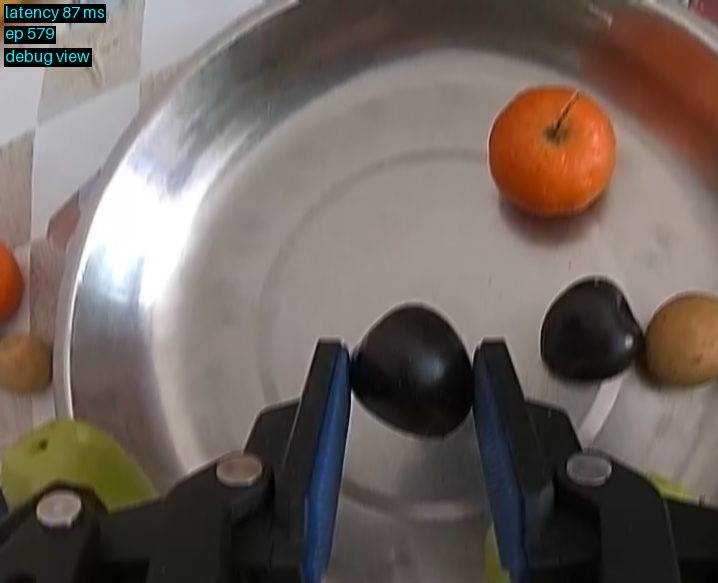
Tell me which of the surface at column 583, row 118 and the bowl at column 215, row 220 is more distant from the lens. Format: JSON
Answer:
{"result": "bowl at column 215, row 220"}
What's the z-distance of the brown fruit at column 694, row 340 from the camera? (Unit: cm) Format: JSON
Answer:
{"result_cm": 12.8}
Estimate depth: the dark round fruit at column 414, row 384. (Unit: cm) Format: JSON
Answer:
{"result_cm": 11.5}
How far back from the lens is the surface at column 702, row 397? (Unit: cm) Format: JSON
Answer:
{"result_cm": 14.2}
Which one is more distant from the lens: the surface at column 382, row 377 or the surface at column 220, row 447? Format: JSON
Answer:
{"result": "surface at column 220, row 447"}
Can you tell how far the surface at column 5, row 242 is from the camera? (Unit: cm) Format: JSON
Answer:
{"result_cm": 24.5}
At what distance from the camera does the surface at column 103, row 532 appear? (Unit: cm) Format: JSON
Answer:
{"result_cm": 7.3}
